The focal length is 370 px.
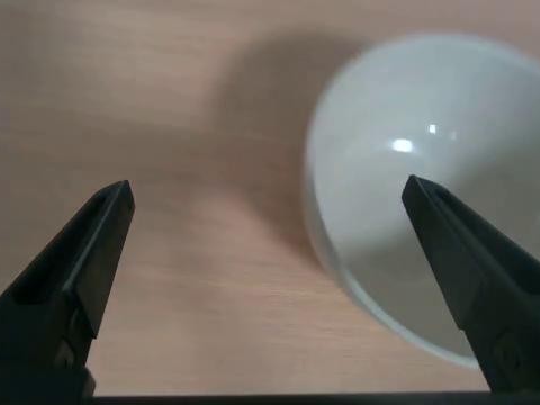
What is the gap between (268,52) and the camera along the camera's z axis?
0.662ft

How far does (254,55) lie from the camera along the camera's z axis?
0.200 m

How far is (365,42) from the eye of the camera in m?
0.219

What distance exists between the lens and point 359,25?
0.222 m

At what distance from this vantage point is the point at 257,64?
20.0cm

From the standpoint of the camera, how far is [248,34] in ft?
0.662

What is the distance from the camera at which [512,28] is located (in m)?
0.255

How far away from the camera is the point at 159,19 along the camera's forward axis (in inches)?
7.61
